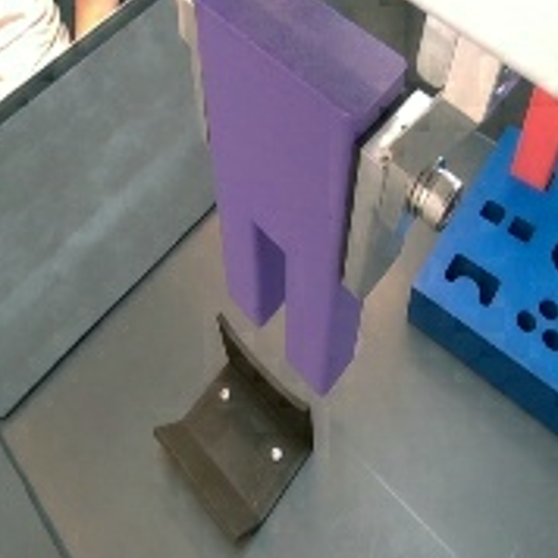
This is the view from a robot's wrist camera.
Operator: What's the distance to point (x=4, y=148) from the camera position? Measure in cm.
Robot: Roughly 55.5 centimetres.
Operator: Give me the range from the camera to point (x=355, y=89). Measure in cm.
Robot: Roughly 10.5 centimetres.
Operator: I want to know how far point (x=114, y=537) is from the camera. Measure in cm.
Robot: Roughly 47.5 centimetres.
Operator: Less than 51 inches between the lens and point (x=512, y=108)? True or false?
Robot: True.
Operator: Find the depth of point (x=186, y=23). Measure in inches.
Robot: Roughly 5.0 inches.
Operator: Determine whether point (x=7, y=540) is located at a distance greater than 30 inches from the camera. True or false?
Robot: False.
